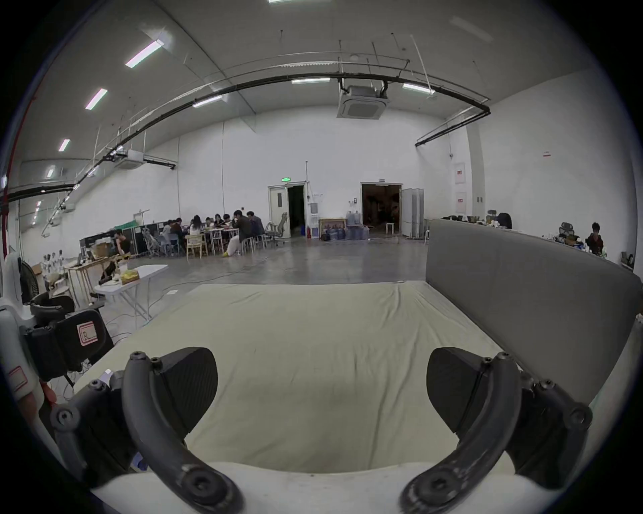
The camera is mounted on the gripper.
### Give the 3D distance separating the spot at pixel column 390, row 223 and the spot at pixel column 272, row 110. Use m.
I get 6.683 metres.

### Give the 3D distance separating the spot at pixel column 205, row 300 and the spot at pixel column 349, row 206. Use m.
I get 6.424 metres.

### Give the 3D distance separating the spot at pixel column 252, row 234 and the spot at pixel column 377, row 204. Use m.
I get 5.060 metres.

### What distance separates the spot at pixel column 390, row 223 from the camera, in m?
Roughly 7.388 metres.

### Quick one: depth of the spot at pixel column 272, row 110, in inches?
Approximately 234.1 inches.

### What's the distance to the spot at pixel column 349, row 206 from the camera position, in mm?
Somewhere near 6926 millimetres.

